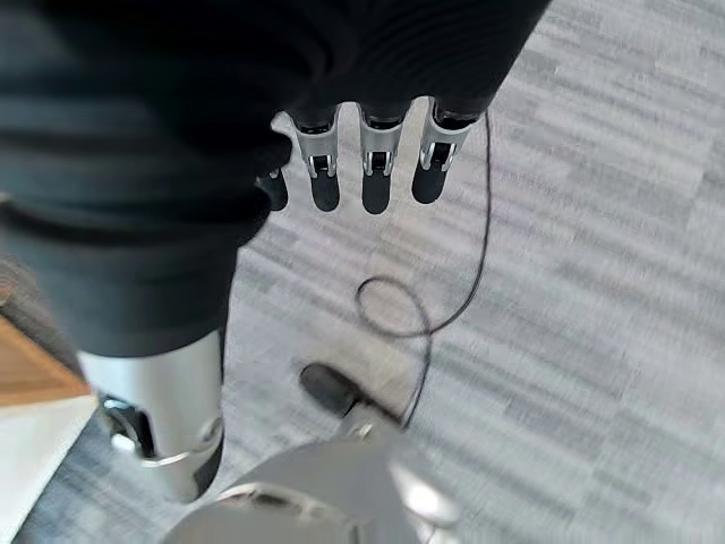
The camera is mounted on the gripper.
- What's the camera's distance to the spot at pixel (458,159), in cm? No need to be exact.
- 65cm from the camera.
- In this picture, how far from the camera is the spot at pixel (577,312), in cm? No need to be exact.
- Somewhere near 58cm.
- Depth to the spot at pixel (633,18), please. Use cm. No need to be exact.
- It's roughly 66cm from the lens.
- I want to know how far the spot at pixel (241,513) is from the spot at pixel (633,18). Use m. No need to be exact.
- Estimated: 0.98m.
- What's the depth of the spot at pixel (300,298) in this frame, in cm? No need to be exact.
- I'd say 64cm.
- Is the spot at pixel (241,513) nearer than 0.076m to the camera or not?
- no
